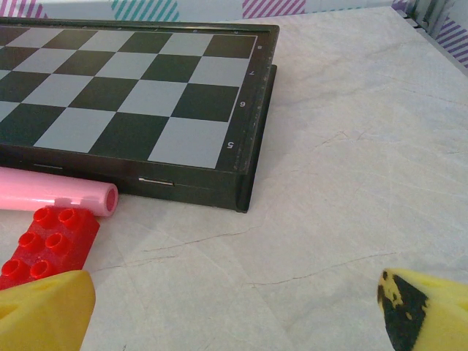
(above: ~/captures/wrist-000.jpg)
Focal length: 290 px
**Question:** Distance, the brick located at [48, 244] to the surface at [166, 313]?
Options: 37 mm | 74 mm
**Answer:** 74 mm

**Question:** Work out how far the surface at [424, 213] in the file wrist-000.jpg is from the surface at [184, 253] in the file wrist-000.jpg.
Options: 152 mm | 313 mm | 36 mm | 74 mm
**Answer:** 152 mm

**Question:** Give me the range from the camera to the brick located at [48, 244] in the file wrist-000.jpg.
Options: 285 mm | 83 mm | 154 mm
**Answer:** 154 mm

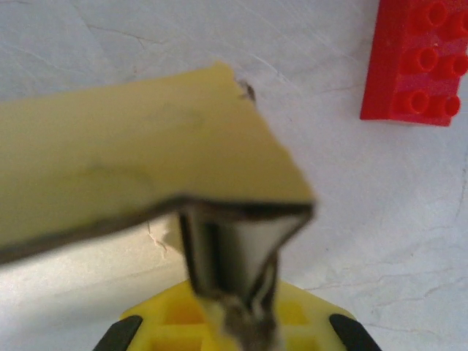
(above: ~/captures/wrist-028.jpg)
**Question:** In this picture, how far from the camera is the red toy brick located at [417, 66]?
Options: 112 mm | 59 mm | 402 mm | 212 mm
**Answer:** 112 mm

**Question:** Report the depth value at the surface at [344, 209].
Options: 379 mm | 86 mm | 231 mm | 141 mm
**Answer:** 141 mm

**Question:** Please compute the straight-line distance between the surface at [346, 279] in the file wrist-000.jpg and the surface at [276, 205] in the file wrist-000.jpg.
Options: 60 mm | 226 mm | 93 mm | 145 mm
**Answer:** 60 mm

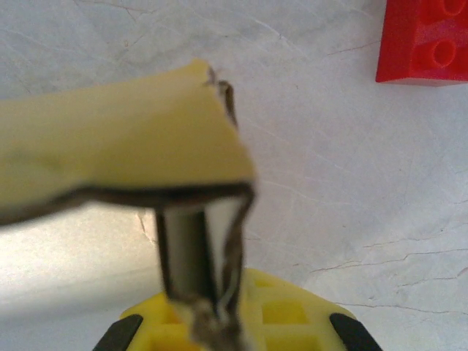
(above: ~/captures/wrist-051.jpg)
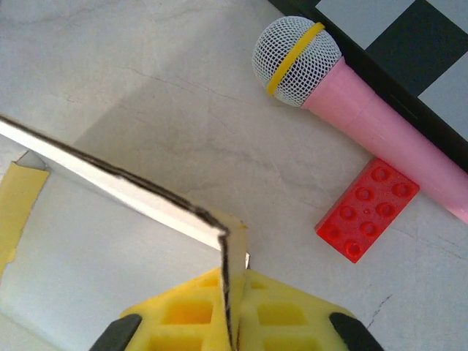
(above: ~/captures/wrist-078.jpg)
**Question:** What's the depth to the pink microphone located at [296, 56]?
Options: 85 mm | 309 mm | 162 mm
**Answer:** 162 mm

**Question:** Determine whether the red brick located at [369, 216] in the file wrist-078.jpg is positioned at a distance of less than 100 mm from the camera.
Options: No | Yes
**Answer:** No

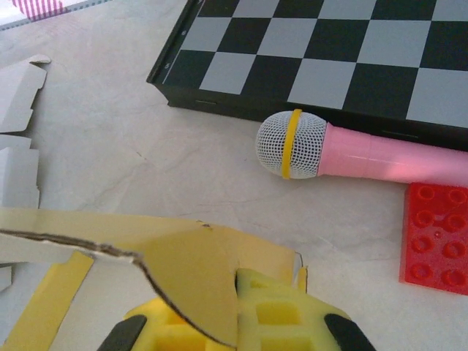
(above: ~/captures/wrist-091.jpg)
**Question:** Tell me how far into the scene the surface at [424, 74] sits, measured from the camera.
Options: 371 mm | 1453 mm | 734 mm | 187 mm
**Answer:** 187 mm

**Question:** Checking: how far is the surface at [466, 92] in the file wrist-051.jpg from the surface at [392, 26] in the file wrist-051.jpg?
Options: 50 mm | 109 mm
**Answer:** 50 mm

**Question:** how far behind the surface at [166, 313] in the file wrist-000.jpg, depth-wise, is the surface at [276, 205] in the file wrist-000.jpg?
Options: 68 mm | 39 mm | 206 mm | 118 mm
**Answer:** 39 mm

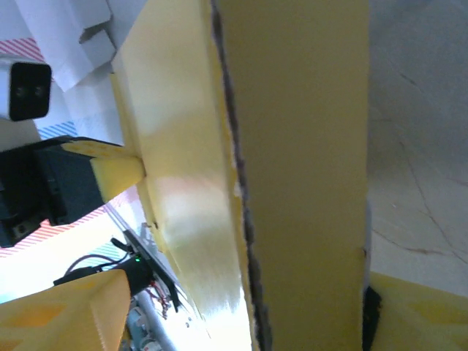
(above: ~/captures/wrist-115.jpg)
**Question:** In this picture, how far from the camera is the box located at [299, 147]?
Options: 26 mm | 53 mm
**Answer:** 53 mm

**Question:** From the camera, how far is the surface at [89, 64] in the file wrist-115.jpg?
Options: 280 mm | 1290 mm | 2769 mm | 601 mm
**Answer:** 280 mm

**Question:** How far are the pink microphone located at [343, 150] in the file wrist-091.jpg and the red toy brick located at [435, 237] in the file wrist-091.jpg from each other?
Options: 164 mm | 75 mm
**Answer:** 75 mm

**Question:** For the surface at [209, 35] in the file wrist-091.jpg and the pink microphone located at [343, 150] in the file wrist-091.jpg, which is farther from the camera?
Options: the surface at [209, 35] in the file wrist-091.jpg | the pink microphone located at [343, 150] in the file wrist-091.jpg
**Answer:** the surface at [209, 35] in the file wrist-091.jpg

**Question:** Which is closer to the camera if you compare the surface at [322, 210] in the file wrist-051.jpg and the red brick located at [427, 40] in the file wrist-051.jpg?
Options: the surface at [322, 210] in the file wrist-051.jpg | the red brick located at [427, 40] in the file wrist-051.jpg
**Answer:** the red brick located at [427, 40] in the file wrist-051.jpg

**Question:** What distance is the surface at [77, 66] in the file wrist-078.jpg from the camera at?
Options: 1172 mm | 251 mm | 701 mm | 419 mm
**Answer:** 251 mm

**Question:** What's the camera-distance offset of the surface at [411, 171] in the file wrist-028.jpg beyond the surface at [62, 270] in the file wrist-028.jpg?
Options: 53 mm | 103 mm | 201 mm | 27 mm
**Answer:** 27 mm

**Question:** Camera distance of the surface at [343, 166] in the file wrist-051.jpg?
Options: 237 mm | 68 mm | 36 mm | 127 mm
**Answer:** 127 mm

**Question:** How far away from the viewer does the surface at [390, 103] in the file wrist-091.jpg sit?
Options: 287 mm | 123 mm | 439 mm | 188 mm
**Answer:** 188 mm

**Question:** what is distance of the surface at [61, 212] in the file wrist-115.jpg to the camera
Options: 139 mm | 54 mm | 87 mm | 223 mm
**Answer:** 223 mm

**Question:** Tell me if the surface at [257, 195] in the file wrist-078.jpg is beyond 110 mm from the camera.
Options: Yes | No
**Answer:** Yes

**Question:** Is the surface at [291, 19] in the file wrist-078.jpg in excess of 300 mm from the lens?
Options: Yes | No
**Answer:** No

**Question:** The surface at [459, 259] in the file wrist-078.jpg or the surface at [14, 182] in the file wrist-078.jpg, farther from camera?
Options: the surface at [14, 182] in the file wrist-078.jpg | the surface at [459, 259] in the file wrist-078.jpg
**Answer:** the surface at [14, 182] in the file wrist-078.jpg

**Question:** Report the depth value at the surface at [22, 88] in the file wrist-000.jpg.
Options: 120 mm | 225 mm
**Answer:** 225 mm

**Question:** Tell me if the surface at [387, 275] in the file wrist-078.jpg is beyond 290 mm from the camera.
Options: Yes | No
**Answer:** No

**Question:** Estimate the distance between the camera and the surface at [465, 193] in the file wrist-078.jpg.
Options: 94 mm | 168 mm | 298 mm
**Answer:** 168 mm

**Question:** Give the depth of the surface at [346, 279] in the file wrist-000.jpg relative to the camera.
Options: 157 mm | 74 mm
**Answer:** 157 mm

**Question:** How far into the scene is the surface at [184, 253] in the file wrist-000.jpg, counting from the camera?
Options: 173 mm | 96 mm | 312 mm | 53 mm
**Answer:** 173 mm

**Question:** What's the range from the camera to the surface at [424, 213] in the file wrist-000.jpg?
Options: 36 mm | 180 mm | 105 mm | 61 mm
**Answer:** 180 mm

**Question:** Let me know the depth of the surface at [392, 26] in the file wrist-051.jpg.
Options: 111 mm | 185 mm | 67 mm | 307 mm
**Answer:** 111 mm

